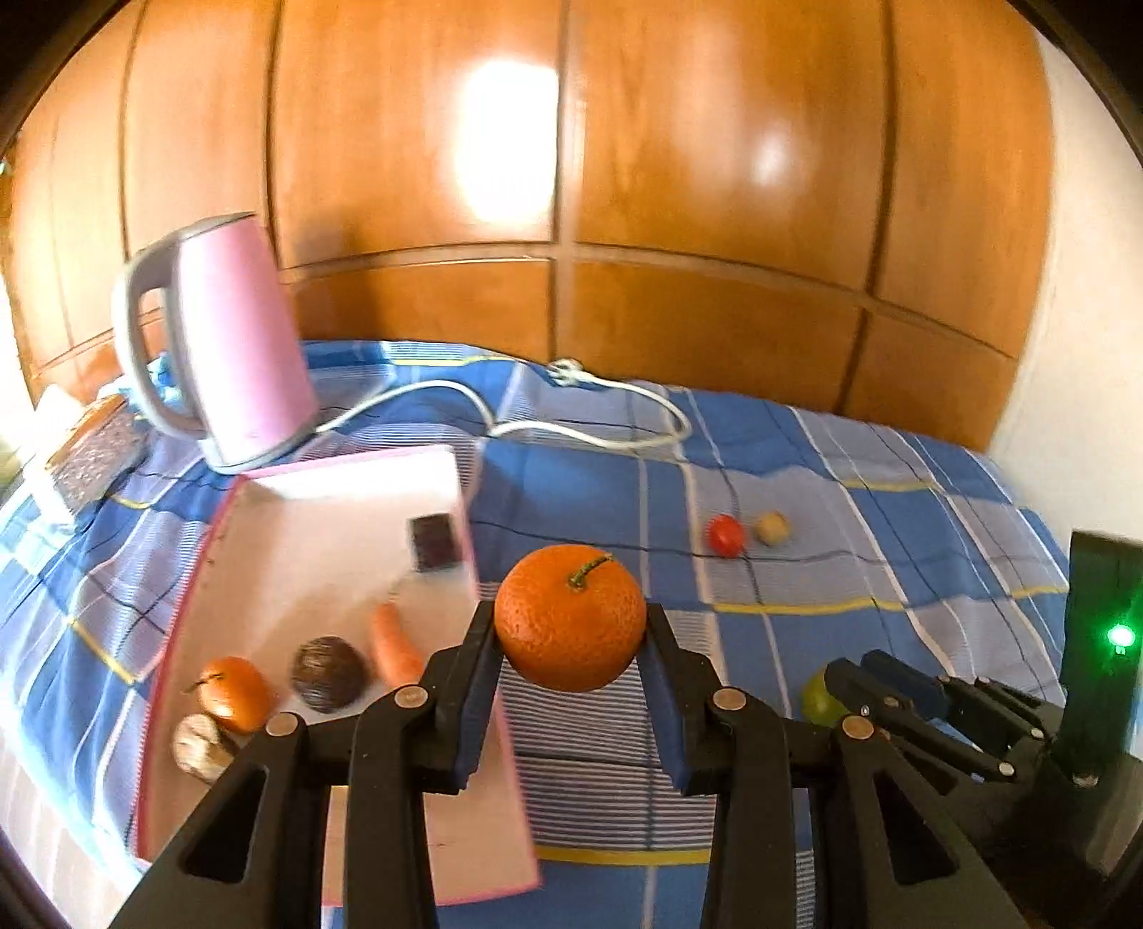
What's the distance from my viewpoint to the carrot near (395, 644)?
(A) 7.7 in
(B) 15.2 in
(A)
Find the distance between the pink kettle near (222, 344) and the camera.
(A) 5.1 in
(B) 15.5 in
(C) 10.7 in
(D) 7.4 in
(C)
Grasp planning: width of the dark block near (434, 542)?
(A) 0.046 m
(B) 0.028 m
(B)
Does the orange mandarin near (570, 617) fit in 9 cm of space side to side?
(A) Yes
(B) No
(A)
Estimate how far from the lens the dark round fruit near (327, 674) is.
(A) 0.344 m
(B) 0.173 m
(B)
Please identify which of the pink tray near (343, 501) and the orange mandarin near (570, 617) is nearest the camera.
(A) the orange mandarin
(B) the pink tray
(A)
